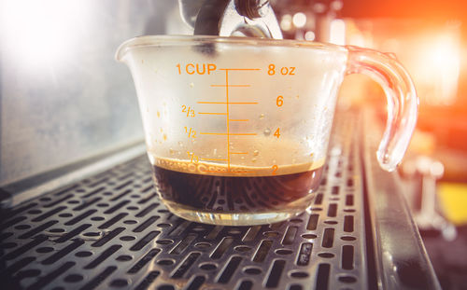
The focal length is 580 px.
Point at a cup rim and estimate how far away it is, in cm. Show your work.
Location: (216, 38)
Endpoints: (117, 49), (341, 46)
Size in the image = √((341 - 117)² + (49 - 46)²) = 224 px
Physical size ≈ 9.5 cm
Depth = focal length × physical size / size in the image = 580 × 9.5 / 224 = 24.6 cm
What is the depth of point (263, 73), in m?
0.249
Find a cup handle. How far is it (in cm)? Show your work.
Location: (394, 98)
Endpoints: (375, 50), (402, 158)
Size in the image = √((402 - 375)² + (158 - 50)²) = 111 px
Physical size ≈ 5.1 cm
Depth = focal length × physical size / size in the image = 580 × 5.1 / 111 = 26.6 cm
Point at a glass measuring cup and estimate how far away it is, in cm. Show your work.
Location: (250, 119)
Endpoints: (144, 128), (416, 105)
Size in the image = √((416 - 144)² + (128 - 105)²) = 273 px
Physical size ≈ 12.0 cm
Depth = focal length × physical size / size in the image = 580 × 12.0 / 273 = 25.5 cm
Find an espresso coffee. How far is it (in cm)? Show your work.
Location: (235, 187)
Endpoints: (157, 186), (316, 187)
Size in the image = √((316 - 157)² + (187 - 186)²) = 159 px
Physical size ≈ 7.0 cm
Depth = focal length × physical size / size in the image = 580 × 7.0 / 159 = 25.5 cm
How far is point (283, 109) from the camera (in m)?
0.256
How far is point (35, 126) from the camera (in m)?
0.338
